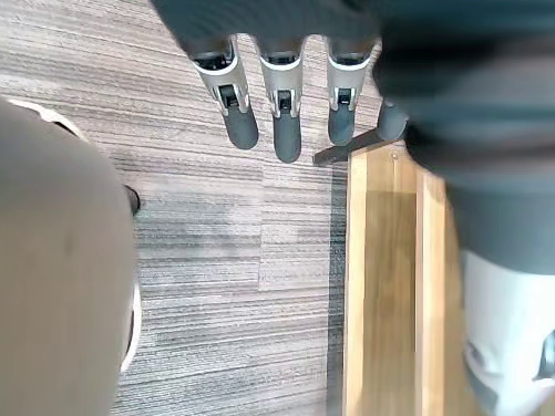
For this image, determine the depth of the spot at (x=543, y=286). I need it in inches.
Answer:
2.3
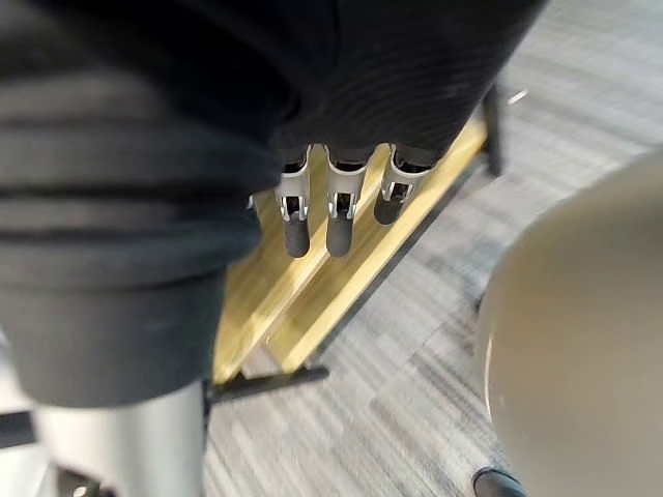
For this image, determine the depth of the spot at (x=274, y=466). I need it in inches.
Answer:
27.5
